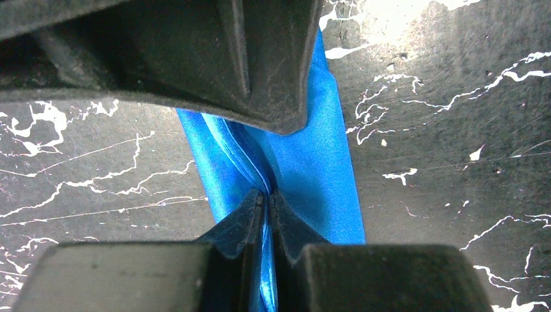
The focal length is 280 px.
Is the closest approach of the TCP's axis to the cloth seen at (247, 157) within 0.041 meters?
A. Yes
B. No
A
